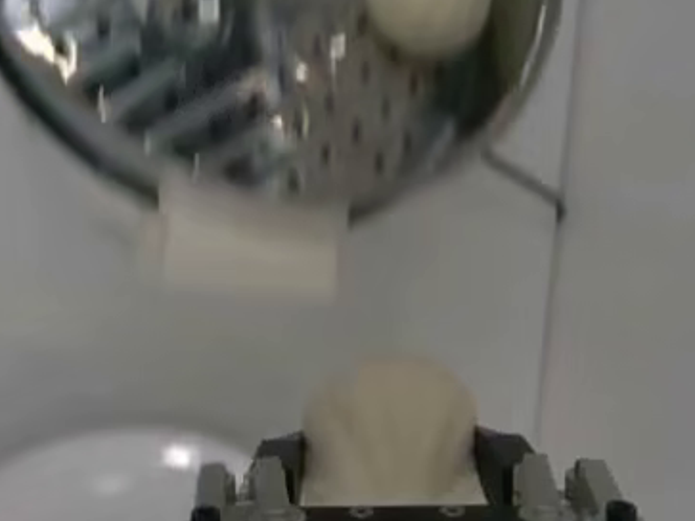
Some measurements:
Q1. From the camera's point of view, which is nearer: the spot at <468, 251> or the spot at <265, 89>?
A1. The spot at <265, 89>

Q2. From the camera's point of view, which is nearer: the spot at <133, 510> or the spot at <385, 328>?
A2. The spot at <133, 510>

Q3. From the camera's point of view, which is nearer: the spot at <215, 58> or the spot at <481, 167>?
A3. The spot at <215, 58>

